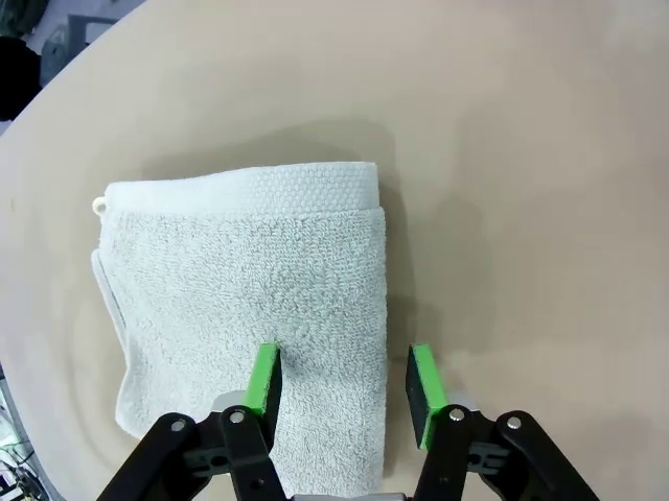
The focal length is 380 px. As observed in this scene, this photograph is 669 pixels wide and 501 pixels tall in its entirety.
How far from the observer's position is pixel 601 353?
13.4 centimetres

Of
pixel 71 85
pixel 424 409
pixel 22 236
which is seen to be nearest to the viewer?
pixel 424 409

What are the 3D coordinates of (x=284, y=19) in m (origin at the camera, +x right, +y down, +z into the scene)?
(-0.026, -0.122, 0.165)

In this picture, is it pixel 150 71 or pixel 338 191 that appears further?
pixel 150 71

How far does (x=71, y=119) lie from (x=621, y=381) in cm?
40.8

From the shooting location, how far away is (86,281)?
26.7cm

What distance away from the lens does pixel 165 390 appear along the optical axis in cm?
19.0

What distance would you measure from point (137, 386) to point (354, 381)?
13.7 cm

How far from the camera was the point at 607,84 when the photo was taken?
11.6 centimetres

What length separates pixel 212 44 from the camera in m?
0.183

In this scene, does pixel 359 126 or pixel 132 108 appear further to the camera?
pixel 132 108

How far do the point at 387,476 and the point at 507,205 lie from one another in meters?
0.156

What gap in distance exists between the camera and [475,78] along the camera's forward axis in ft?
0.453

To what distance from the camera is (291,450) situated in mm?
157

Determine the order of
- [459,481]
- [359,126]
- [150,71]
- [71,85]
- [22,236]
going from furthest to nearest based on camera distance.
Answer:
1. [22,236]
2. [71,85]
3. [150,71]
4. [359,126]
5. [459,481]

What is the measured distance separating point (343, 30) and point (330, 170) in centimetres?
8.1

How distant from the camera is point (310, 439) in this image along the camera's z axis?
153 millimetres

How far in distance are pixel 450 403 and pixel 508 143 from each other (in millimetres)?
102

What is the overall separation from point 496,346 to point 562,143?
0.091 metres

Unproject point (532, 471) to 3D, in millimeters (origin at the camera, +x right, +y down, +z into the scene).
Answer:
(48, 52, 75)

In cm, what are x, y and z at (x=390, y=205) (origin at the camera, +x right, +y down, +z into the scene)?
(2.3, -2.3, 16.2)

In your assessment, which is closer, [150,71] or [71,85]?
[150,71]

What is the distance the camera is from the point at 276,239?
0.135 metres
